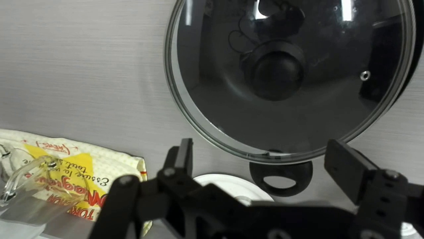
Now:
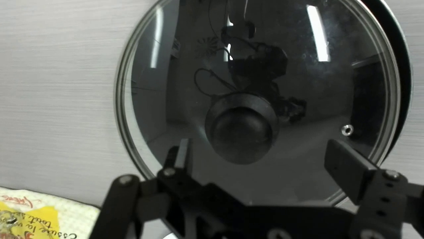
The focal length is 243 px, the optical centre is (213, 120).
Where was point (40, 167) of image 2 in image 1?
[78, 117]
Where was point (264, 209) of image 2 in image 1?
on the gripper
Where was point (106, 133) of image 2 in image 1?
[140, 86]
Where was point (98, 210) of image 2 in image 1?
[130, 157]
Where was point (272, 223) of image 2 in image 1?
on the gripper
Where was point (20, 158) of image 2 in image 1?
[59, 109]
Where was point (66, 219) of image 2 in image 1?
[100, 165]
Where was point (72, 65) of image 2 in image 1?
[111, 21]
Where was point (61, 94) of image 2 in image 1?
[100, 49]
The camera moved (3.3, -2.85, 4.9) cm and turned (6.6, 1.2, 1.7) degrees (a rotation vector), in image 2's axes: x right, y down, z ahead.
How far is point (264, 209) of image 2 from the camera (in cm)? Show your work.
In image 1: it moves with the camera, so can't triangulate
Depth by eye ≈ 9.3 cm
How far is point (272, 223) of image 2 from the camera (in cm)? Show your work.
In image 1: it moves with the camera, so can't triangulate
Depth by eye ≈ 8.0 cm
